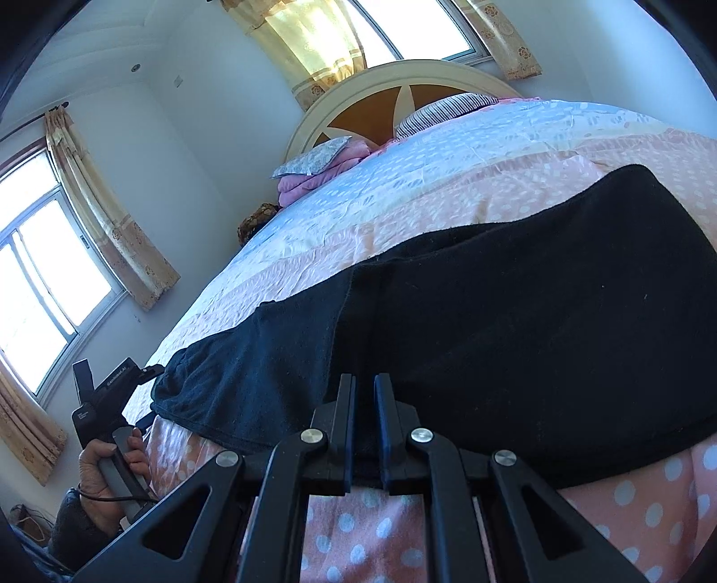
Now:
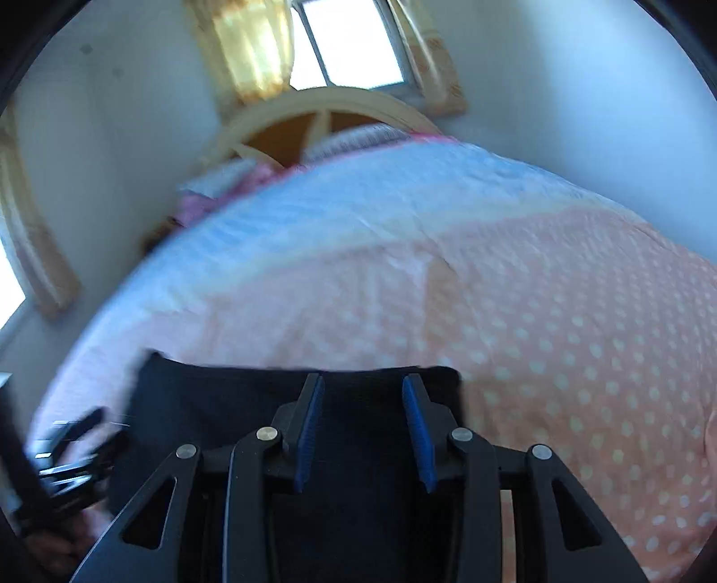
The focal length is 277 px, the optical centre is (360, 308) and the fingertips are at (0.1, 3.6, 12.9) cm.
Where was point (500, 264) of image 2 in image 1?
[636, 159]
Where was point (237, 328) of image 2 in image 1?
[400, 230]
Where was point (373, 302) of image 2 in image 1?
[550, 183]
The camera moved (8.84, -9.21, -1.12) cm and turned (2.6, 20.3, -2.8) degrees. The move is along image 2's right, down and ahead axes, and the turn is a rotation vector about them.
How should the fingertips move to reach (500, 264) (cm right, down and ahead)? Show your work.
Match in image 1: (636, 159)
Lens distortion: too large to triangulate
Depth by eye ≈ 25.3 cm
Right of the camera ≈ 14.1 cm
Down from the camera ≈ -4.5 cm
Offset = (right, down, depth) − fingertips = (14.1, -4.5, 25.3) − (0.1, 3.6, 12.9) = (14.0, -8.1, 12.4) cm
Between the fingers? no
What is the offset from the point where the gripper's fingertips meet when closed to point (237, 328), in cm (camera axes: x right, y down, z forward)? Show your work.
Match in image 1: (400, 230)
Lens distortion: small
With the camera's turn undone = (400, 230) rotated by (-2.6, -20.3, 2.8) degrees = (304, 242)
Shift in y = 242 − 328 = -86 px
Pixels from centre = 242 − 308 = -66 px
Depth = (focal length × move down − pixels from centre × move ahead) / shift = (277 × (-9.21) − (-66) × (-1.12)) / (-86) = (-2551.17 − 73.92) / (-86) = -2625.09 / (-86) = 30.5 cm
Right of the camera ≈ -14.7 cm
Down from the camera ≈ 2.3 cm
Offset = (right, down, depth) − fingertips = (-14.7, 2.3, 30.5) − (0.1, 3.6, 12.9) = (-14.8, -1.3, 17.6) cm
Between the fingers? no
